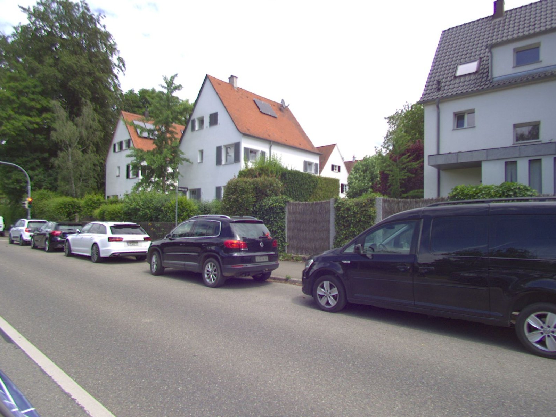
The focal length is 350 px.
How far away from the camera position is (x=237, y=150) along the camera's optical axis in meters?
23.3

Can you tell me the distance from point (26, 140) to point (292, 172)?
31.1 meters

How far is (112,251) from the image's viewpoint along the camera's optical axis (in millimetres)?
11822

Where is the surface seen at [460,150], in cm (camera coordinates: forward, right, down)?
(1583, 831, -256)

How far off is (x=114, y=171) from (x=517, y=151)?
34.7 metres

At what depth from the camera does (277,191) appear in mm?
13261

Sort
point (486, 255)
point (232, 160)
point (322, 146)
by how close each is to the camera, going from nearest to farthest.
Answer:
point (486, 255) → point (232, 160) → point (322, 146)

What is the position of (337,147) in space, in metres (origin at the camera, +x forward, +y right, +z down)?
(49.69, 8.48, -8.50)

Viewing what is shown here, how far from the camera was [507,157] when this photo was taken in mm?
12986

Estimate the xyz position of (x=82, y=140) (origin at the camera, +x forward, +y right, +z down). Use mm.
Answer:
(34241, -19406, -6517)

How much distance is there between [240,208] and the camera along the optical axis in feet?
42.3

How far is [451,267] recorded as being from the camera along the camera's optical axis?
185 inches

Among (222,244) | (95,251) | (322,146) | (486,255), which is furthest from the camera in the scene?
(322,146)

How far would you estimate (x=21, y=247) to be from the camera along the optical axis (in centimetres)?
1944

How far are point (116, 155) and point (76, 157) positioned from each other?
380 cm

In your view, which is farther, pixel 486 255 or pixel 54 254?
pixel 54 254

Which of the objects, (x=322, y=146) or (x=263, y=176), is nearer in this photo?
(x=263, y=176)

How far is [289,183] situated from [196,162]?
45.5ft

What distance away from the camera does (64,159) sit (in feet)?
108

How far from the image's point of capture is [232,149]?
1061 inches

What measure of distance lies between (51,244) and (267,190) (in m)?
10.6

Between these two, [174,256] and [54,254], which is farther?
[54,254]

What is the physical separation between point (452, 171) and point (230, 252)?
12.6 meters
